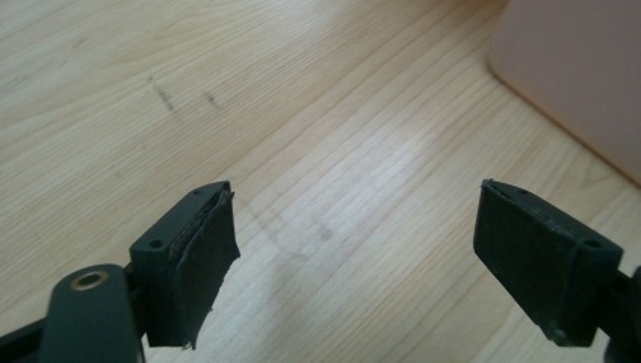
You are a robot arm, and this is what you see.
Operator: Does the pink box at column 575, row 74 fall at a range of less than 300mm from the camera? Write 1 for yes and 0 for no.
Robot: 1
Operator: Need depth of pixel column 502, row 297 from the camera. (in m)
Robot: 0.145m
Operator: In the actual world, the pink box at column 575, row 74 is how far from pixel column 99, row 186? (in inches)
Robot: 9.5in
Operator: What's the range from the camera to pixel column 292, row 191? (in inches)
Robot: 6.5in
